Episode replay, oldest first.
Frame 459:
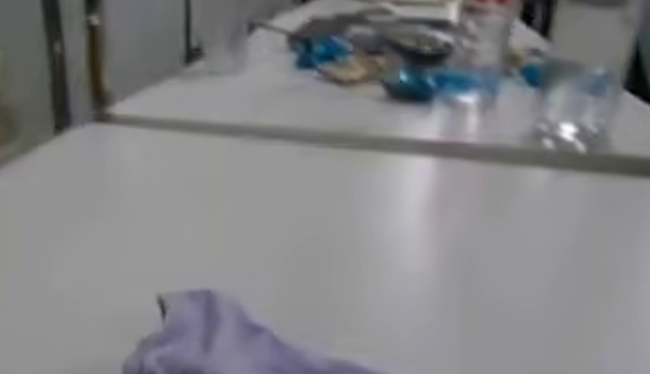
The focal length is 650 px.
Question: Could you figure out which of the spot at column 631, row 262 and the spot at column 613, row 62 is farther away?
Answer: the spot at column 613, row 62

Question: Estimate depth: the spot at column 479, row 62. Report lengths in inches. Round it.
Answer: about 31 inches

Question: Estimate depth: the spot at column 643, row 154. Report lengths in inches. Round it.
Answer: about 24 inches

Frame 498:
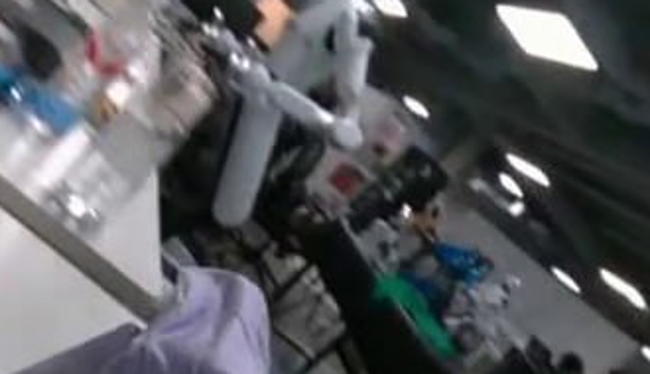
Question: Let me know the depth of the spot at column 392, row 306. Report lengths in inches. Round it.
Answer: about 104 inches

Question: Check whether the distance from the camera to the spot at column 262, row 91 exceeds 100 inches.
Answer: no

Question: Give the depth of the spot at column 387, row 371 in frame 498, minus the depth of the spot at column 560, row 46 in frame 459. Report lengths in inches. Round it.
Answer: 71 inches

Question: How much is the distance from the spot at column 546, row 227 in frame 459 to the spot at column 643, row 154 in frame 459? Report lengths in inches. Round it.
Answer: about 9 inches

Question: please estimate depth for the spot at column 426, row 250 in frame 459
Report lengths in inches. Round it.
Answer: about 16 inches

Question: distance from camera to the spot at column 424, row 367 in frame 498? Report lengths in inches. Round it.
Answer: about 93 inches

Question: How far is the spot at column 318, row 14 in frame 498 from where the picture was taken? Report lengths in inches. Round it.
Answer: about 88 inches

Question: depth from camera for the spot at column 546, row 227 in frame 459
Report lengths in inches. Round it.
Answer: about 18 inches

